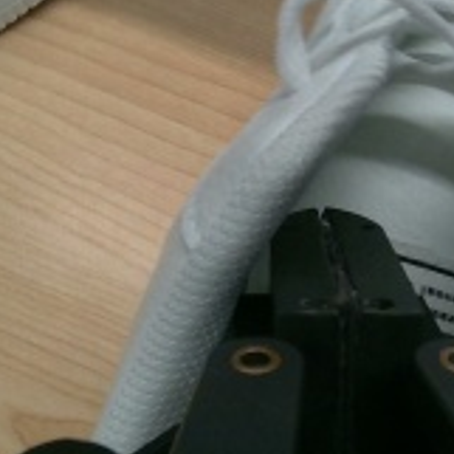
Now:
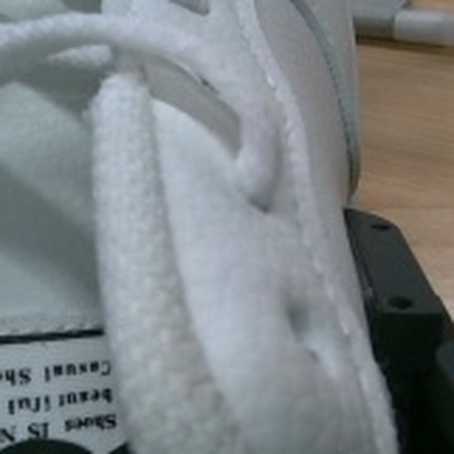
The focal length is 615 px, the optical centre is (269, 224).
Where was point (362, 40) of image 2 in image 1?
out of view
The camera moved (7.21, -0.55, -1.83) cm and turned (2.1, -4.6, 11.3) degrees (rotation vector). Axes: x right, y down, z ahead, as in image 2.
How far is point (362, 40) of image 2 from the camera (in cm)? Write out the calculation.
Same point in image 1: out of view, so can't triangulate
Depth: about 23.6 cm
